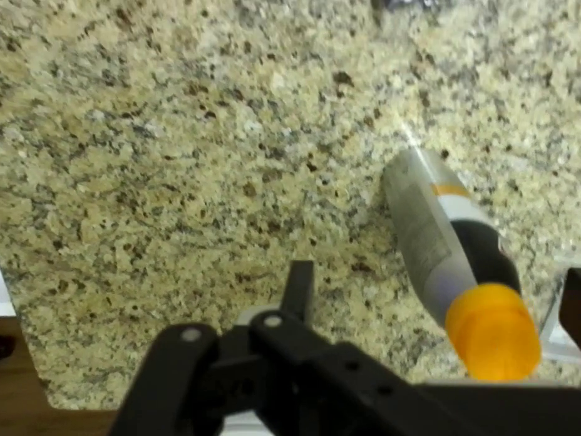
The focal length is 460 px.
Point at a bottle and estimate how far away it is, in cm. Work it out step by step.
Pixel: (459, 264)
Endpoints: (412, 286), (503, 246)
Span in the image = sqrt((503 - 412)^2 + (286 - 246)^2) = 99 px
Actual span ≈ 4.6 cm
Distance from the camera = focal length * actual span / span in the image = 460 * 4.6 / 99 = 21.4 cm
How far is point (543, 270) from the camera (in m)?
0.386
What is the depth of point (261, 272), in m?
0.377
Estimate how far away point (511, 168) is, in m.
0.347
